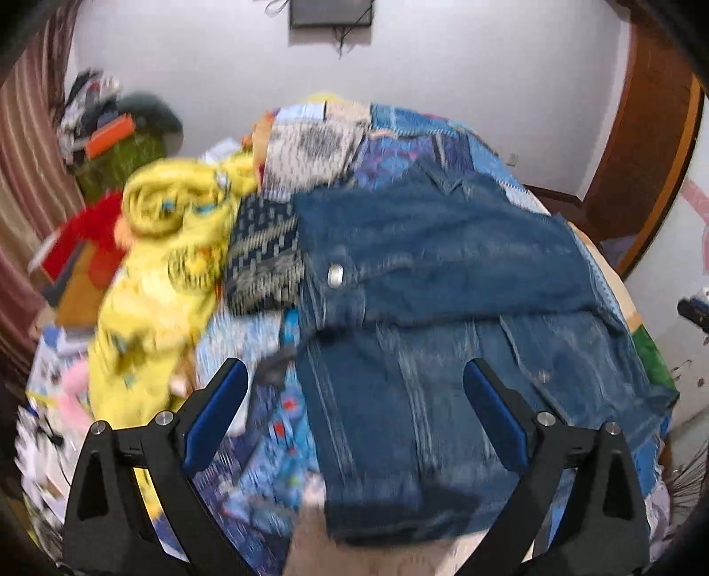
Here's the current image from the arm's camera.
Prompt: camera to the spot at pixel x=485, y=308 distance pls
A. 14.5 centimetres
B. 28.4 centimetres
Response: B

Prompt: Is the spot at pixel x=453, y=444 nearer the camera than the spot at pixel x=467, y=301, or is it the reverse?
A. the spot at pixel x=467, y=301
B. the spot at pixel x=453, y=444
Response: B

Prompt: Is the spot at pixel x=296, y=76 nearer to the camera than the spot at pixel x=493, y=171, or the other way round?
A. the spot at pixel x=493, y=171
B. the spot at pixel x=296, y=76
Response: A

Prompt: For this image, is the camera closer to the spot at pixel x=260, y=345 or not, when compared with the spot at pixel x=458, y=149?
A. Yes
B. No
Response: A

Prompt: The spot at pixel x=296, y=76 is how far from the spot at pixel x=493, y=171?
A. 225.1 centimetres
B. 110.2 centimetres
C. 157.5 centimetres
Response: B

